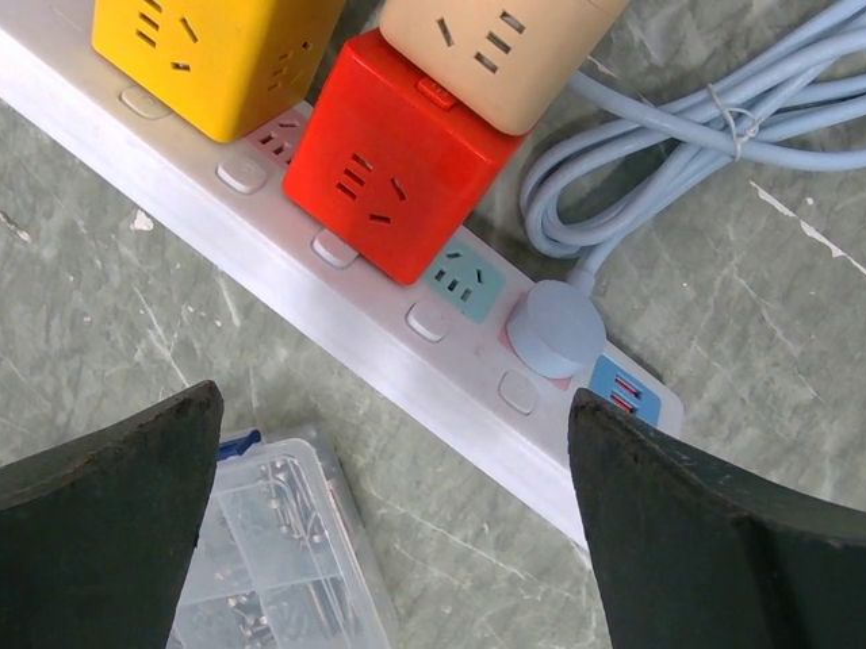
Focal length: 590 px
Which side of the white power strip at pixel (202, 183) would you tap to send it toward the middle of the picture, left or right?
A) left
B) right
A
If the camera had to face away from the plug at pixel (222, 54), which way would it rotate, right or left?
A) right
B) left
A
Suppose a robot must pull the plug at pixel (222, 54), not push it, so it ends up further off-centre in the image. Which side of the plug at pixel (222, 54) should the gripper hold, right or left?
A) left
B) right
A
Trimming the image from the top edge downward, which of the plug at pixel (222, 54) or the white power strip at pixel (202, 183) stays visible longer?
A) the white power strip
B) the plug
A
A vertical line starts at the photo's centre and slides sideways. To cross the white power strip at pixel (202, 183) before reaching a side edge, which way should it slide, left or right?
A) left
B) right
A
